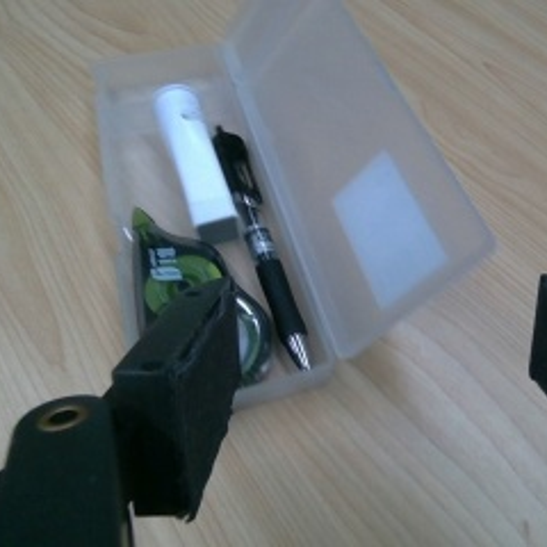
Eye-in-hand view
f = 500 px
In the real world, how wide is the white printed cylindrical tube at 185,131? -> 1.9 centimetres.
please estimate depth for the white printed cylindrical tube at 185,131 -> 24.5 centimetres.
